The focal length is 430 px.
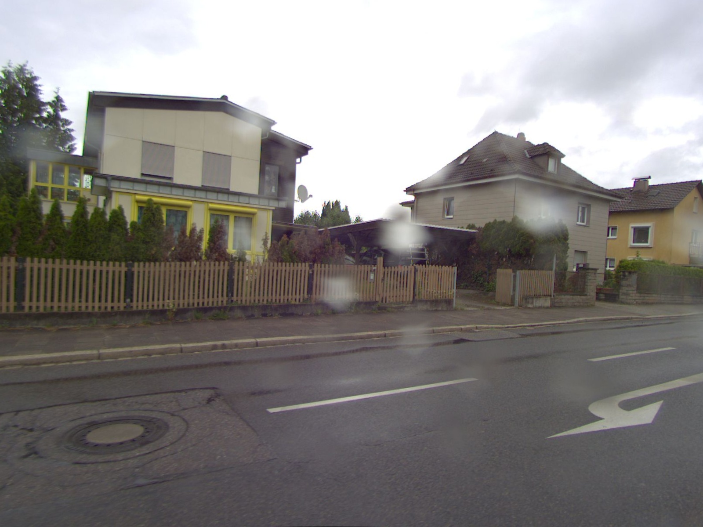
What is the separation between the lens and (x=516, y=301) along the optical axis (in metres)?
15.3

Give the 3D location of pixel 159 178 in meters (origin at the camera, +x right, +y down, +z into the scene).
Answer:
(-8.06, -3.40, 17.76)

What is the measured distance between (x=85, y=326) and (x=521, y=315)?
11054mm

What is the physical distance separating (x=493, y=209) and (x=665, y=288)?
920 cm

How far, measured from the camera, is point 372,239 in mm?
23943

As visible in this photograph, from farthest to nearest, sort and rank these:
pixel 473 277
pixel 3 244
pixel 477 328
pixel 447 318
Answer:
1. pixel 473 277
2. pixel 447 318
3. pixel 477 328
4. pixel 3 244

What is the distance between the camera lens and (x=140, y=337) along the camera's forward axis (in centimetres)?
717

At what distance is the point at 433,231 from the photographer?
19431mm

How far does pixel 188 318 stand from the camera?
9.07 m

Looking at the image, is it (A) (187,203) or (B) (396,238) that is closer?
(A) (187,203)

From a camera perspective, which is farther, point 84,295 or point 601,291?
point 601,291

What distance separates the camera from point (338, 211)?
28.0 m

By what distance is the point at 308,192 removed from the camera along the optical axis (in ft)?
72.7

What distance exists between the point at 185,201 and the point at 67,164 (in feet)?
41.8

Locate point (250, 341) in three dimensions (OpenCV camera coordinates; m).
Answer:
(-1.81, 1.34, 7.66)

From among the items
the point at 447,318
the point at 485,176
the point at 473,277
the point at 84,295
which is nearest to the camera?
the point at 84,295

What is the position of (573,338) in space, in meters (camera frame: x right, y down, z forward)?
(4.67, 1.52, 9.36)

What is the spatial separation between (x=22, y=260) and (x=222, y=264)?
3729 mm

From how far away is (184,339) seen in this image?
7.12 m

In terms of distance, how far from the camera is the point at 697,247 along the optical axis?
124ft

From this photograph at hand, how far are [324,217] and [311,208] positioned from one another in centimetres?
235

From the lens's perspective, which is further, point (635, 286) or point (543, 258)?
point (635, 286)

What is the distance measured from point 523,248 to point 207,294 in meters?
13.1
